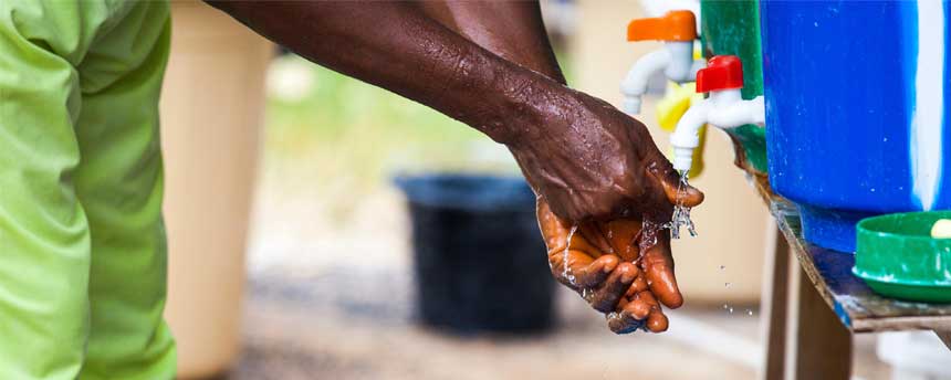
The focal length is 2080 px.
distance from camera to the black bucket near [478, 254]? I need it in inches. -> 143.7
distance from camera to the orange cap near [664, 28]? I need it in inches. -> 79.7
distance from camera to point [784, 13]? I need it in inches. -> 65.6
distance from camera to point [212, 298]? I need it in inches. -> 124.6
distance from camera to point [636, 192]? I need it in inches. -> 71.3
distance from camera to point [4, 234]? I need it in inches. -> 70.1
